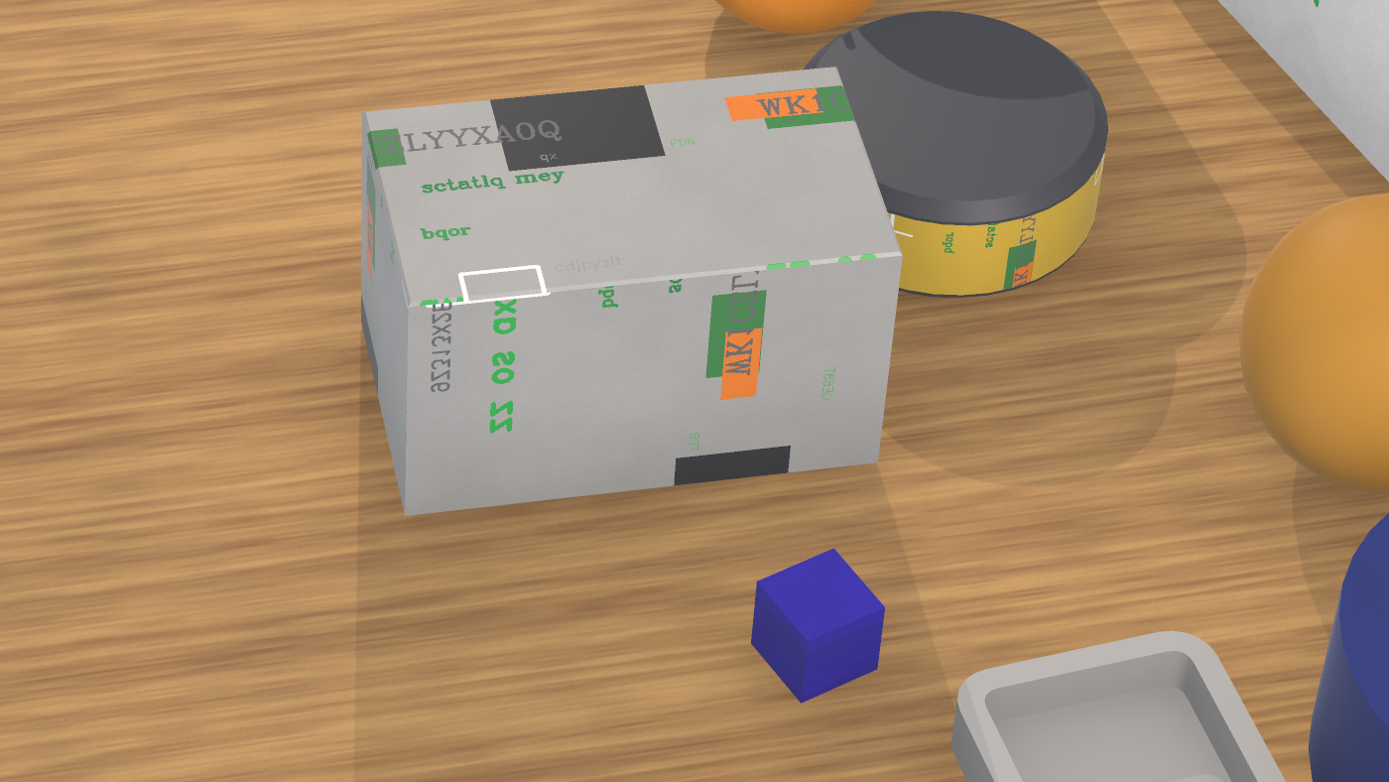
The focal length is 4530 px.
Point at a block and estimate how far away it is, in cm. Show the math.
Position in the image: (818, 625)
Edges: (792, 566), (844, 683)
Size in the image = √((844 - 792)² + (683 - 566)²) = 128 px
Actual size ≈ 3.1 cm
Depth = focal length × actual size / size in the image = 4530 × 3.1 / 128 = 109.7 cm
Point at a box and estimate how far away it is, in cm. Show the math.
Position in the image: (625, 289)
Edges: (612, 89), (651, 488)
Size in the image = √((651 - 612)² + (488 - 89)²) = 401 px
Actual size ≈ 10.1 cm
Depth = focal length × actual size / size in the image = 4530 × 10.1 / 401 = 114.1 cm
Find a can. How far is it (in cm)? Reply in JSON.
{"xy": [973, 147], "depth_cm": 119.8}
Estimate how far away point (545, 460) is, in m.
1.135
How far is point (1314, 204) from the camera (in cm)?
124.2
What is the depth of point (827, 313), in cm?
111.9
